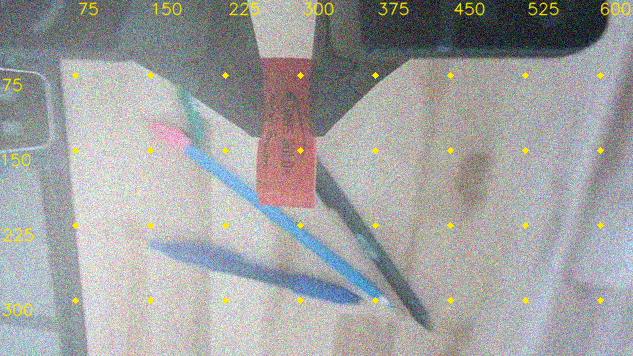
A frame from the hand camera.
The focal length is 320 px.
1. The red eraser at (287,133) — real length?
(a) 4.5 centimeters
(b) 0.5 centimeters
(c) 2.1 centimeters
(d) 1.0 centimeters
a
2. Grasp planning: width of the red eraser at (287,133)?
1.5 centimeters
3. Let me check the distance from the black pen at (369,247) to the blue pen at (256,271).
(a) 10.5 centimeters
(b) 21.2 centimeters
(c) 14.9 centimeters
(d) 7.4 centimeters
d
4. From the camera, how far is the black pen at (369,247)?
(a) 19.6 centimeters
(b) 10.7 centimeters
a
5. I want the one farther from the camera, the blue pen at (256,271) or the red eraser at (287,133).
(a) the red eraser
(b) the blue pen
b
